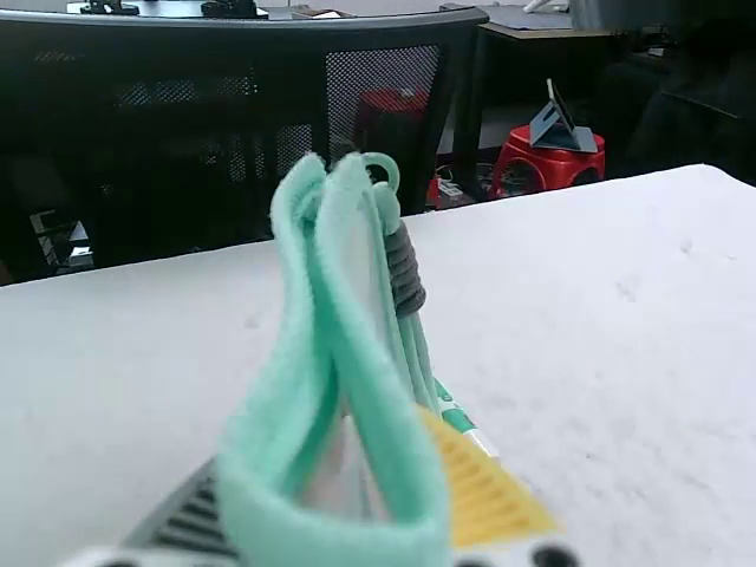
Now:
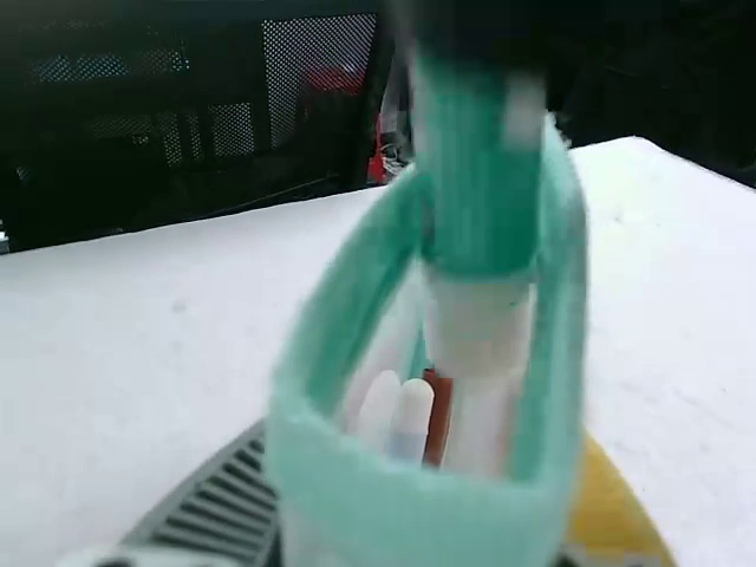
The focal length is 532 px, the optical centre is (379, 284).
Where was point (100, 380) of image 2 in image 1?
[174, 388]
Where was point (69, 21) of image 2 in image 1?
[151, 51]
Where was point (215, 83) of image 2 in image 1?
[281, 107]
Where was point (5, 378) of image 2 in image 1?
[88, 383]
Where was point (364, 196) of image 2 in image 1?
[422, 221]
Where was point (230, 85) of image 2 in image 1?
[295, 109]
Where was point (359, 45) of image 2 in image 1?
[418, 69]
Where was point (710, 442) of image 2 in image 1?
out of view
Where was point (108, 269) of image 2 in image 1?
[180, 283]
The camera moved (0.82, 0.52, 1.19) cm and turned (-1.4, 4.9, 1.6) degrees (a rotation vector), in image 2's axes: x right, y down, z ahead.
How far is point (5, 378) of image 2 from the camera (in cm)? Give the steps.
Same point in image 1: (88, 383)
Lens distortion: small
With the camera's turn undone = (88, 383) rotated by (1.4, -4.9, -1.6) degrees = (30, 384)
Shift in x = 30 - 5 = 25 px
Pixels from centre = 30 - 379 = -349 px
Depth = (focal length × move right - pixels from centre × move ahead) / shift = (532 × 0.82 - (-349) × 1.19) / 25 = (436.24 - (-415.31)) / 25 = 851.55 / 25 = 34.1 cm
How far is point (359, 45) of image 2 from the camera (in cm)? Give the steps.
Same point in image 1: (418, 69)
Lens distortion: small
With the camera's turn undone = (418, 69) rotated by (1.4, -4.9, -1.6) degrees = (366, 54)
Shift in y = 54 - 45 = 9 px, too small to triangulate
Depth by eye ≈ 63.9 cm
